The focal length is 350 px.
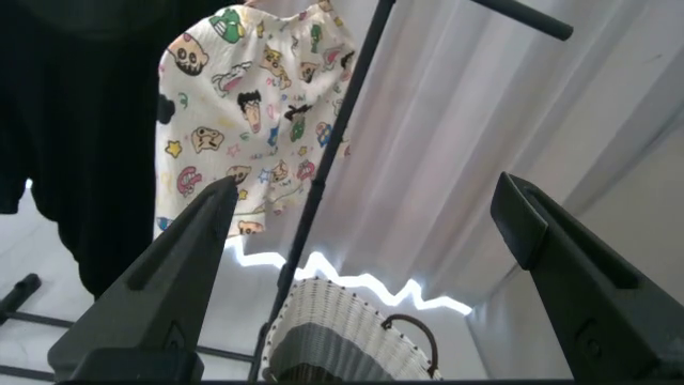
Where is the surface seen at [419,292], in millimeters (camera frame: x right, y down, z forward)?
(348, 434, 1487)

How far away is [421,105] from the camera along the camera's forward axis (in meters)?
1.03

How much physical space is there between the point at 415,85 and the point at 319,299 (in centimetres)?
65.7

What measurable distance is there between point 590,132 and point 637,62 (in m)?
0.22

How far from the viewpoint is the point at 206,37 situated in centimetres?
40.4

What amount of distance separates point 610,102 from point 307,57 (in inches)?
39.53

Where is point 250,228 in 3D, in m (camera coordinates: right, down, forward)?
(-0.154, 0.063, 0.599)

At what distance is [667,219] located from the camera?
980 mm

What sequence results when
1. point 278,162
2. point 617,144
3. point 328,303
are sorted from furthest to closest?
point 617,144 → point 328,303 → point 278,162

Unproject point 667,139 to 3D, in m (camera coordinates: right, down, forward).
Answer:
(1.023, -0.164, 1.050)

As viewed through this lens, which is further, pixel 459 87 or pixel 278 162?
pixel 459 87

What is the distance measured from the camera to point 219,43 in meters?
0.41

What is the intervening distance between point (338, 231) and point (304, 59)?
858mm

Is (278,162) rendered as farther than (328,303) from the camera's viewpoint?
No

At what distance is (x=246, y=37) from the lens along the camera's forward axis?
1.396 ft

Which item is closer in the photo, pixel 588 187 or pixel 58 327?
pixel 58 327

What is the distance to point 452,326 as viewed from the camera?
1478mm

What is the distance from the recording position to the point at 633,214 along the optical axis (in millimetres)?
1070

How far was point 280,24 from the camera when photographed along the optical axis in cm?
45.9

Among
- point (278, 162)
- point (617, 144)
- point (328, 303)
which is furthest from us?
point (617, 144)

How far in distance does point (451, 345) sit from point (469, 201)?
0.63 metres

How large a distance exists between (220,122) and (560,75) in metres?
0.99

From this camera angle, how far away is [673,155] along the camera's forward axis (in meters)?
1.02
